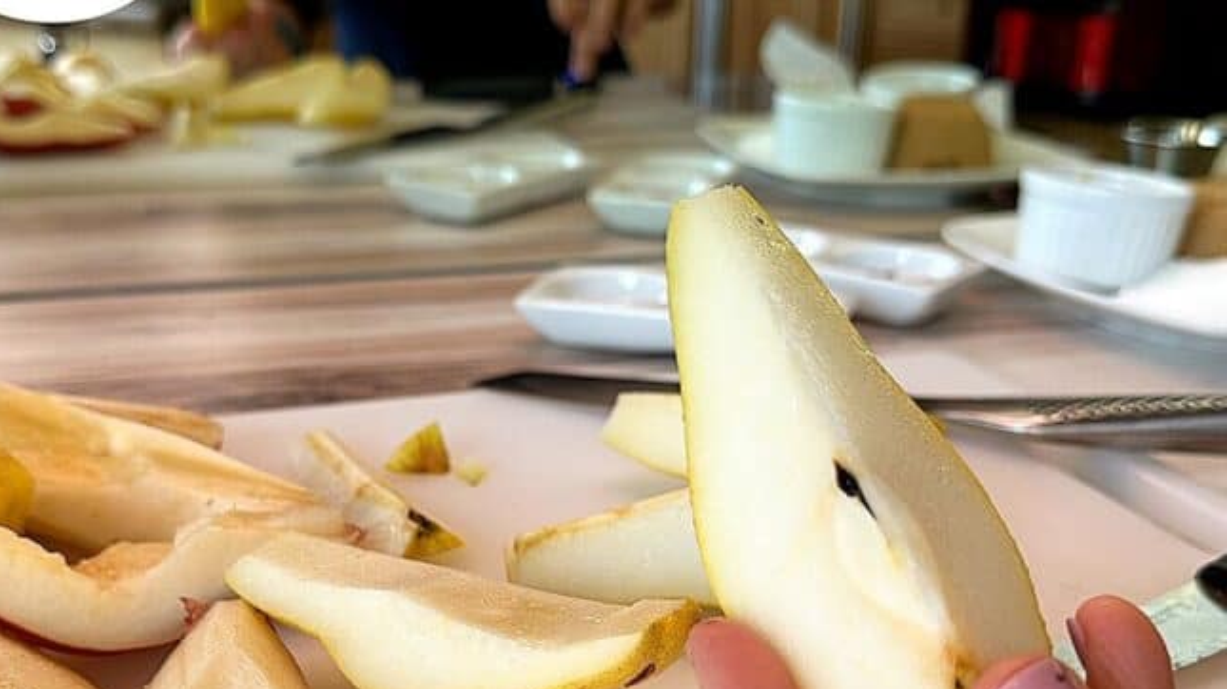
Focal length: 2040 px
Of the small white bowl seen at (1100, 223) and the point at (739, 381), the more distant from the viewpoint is the small white bowl seen at (1100, 223).
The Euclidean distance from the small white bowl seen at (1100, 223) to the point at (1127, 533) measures 240 mm.
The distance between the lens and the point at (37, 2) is 1281 mm.
